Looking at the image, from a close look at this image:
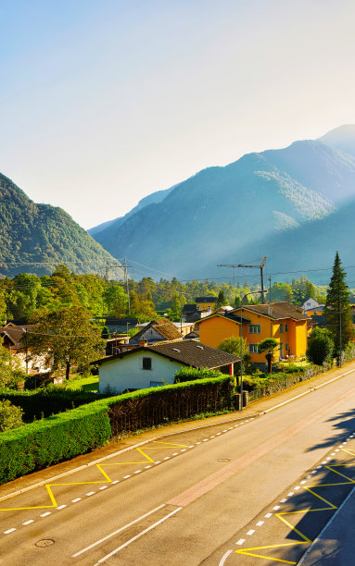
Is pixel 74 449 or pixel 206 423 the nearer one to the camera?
pixel 74 449

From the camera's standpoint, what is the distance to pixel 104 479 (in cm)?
2239

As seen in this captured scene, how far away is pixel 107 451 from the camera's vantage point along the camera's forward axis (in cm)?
2681

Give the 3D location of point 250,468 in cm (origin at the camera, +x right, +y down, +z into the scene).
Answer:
(359, 912, 2381)

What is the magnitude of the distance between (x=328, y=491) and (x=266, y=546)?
20.6ft

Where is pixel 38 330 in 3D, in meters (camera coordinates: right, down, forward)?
(-17.21, 5.91, 60.09)

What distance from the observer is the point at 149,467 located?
24.1m

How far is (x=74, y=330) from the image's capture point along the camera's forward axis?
59.1m

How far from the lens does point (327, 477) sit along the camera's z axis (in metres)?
22.4

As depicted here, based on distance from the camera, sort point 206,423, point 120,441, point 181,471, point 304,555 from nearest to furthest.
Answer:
point 304,555, point 181,471, point 120,441, point 206,423

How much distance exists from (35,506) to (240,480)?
29.2 ft

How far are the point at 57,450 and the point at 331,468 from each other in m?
13.5

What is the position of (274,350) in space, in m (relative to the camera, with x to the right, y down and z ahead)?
(13.76, 9.63, 68.62)

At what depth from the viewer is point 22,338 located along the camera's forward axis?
60.7 metres

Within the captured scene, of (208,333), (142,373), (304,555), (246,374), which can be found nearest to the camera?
(304,555)

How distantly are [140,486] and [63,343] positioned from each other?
127 ft

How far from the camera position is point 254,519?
57.3 ft

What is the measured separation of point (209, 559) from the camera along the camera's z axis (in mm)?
14516

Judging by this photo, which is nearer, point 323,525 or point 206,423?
point 323,525

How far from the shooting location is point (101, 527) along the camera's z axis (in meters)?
16.8

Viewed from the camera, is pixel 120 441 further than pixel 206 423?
No

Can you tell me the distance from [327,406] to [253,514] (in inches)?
1028

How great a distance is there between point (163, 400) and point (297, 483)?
13144mm
